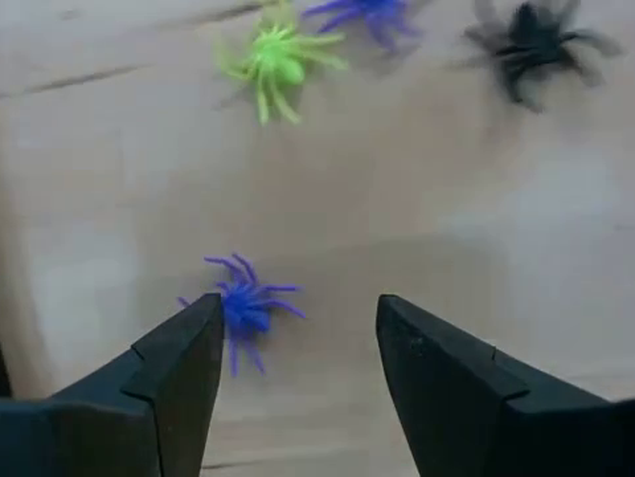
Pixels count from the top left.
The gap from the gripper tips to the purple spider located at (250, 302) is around 2.0 centimetres.
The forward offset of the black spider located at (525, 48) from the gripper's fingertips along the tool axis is 2.1 centimetres.
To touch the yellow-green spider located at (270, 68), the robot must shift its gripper 0.9 centimetres to the left, 6.0 centimetres up and 2.6 centimetres forward.
